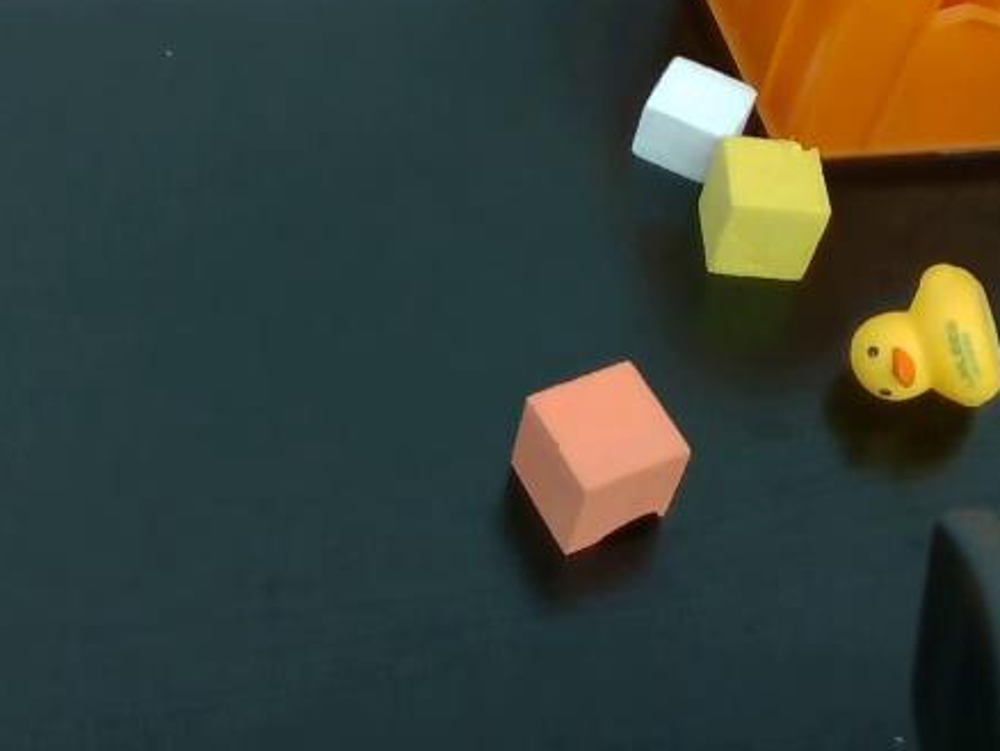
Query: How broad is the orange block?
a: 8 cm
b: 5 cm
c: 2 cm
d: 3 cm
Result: b
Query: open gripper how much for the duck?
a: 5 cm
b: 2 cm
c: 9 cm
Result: a
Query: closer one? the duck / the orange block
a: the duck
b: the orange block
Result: b
